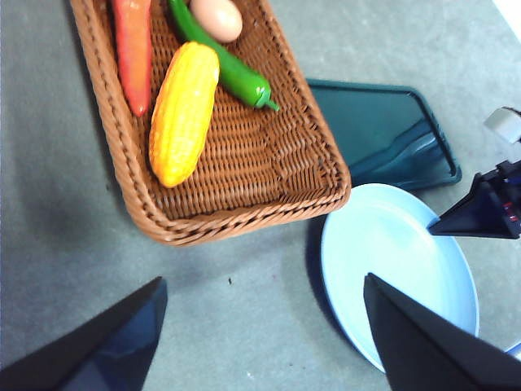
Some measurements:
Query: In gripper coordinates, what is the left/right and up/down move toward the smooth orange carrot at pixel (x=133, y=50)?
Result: 4.5 inches left, 3.0 inches up
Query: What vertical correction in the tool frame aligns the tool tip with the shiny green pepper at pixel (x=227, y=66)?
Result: 2.5 inches up
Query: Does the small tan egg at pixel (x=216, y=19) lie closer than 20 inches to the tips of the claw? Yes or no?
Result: yes
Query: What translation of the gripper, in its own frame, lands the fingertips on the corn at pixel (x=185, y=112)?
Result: 2.6 inches left, 1.2 inches up, 7.9 inches forward
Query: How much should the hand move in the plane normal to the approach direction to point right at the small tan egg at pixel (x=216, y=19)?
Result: 2.1 inches left, 4.3 inches up
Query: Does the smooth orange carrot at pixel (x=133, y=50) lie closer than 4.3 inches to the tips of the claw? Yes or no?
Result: no
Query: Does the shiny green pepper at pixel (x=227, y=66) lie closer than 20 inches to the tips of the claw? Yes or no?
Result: yes
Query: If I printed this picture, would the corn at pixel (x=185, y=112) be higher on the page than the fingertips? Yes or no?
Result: yes
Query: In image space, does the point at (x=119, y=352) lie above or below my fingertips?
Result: below
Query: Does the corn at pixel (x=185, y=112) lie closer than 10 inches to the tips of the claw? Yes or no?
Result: yes
